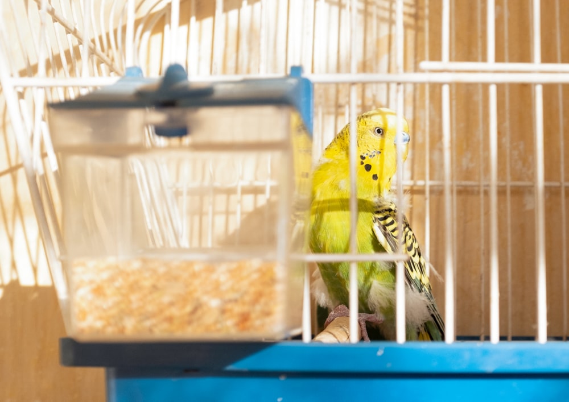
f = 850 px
The budgerigar measures 5.1 cm across.
Edge to edge, the transparent feeder container spans 8.7 cm.
Along the camera's viewing axis, the wooden perch is 37.4 cm out.
A straight line from the wooden perch near (x=337, y=332) to the transparent feeder container near (x=184, y=211) would be 11.4 cm long.
